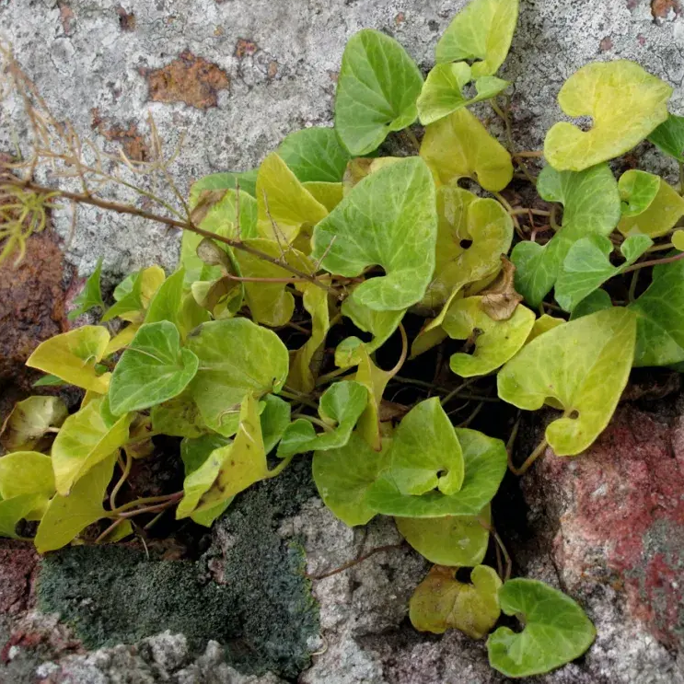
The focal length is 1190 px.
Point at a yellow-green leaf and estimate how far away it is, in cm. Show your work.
Location: (573, 376)
Edge pixels: (546, 436), (628, 310)
Span in pixels = sqrt((628 - 546)^2 + (436 - 310)^2) = 150 px
True span ≈ 4.2 cm
Depth = focal length * true span / span in pixels = 1190 * 4.2 / 150 = 33.3 cm
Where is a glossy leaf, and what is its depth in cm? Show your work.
Location: (384, 236)
Edge pixels: (366, 306), (404, 158)
Span in pixels = sqrt((404 - 366)^2 + (306 - 158)^2) = 153 px
True span ≈ 4.5 cm
Depth = focal length * true span / span in pixels = 1190 * 4.5 / 153 = 35.0 cm
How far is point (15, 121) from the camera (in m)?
0.427
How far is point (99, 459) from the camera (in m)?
0.353
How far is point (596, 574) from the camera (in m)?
0.325
